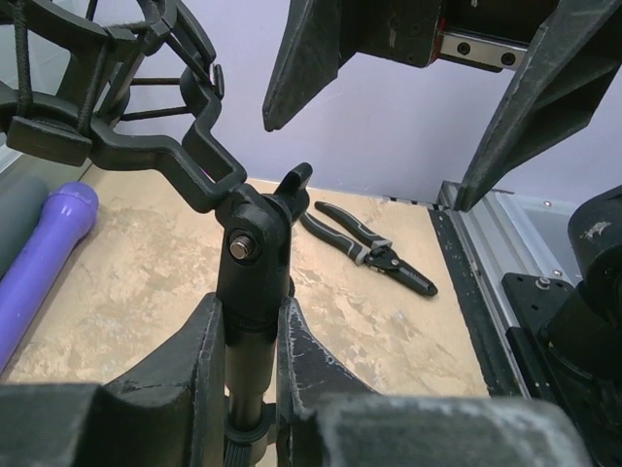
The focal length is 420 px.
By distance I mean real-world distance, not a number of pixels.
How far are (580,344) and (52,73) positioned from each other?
1.659 feet

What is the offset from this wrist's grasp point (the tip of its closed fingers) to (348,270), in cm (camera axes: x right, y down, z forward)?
(5.6, 1.2, 27.8)

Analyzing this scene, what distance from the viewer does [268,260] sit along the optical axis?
119 mm

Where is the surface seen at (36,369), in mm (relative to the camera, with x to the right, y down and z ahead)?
(-194, 96, 278)

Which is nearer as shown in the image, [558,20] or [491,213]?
[558,20]

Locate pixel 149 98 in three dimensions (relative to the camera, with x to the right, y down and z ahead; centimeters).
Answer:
(-22.2, -18.4, 55.6)

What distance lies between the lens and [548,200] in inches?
23.97

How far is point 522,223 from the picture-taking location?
54.9 centimetres

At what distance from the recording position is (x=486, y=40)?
194 millimetres

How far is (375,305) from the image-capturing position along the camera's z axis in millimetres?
392

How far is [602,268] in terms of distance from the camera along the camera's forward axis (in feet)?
0.955

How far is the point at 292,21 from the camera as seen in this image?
17.1 centimetres

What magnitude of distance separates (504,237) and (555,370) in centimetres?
20.1

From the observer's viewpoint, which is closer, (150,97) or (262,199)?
(262,199)

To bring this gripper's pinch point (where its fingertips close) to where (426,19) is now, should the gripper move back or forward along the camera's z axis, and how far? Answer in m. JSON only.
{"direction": "forward", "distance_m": 0.048}

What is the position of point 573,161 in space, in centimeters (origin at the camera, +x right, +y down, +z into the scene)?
(34.7, -9.5, 58.4)

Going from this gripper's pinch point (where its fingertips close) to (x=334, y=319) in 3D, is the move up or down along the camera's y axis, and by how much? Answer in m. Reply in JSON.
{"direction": "down", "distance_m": 0.050}

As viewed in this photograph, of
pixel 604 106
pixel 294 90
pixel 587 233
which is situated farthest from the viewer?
pixel 604 106

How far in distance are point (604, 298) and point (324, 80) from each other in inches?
9.78

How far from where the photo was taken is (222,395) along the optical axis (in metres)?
0.107

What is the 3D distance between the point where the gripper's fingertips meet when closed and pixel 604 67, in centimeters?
15.0

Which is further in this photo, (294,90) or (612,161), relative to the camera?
(612,161)

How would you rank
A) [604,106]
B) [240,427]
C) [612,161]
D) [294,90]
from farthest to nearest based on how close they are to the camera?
[612,161] > [604,106] > [294,90] > [240,427]

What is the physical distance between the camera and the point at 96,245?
15.47 inches

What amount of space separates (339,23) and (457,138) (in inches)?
16.74

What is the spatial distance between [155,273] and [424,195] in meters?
0.402

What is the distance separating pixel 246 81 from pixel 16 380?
1.375 ft
